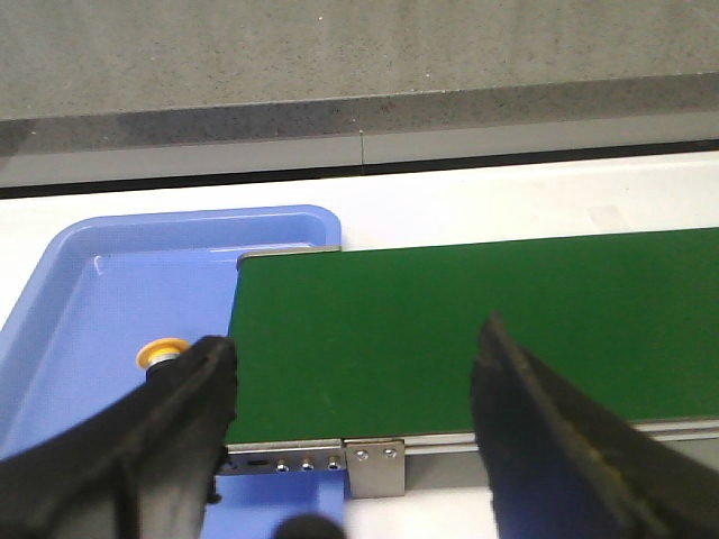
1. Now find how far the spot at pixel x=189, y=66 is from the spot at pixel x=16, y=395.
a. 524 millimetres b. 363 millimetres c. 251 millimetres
b
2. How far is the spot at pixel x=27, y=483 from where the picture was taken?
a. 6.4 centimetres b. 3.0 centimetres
a
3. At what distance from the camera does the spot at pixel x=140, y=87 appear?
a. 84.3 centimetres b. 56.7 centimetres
b
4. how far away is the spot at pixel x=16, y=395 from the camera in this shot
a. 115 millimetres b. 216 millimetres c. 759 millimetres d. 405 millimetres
d
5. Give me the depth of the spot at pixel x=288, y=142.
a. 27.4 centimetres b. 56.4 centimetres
b
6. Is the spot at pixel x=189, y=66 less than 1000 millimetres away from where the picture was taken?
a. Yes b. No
a
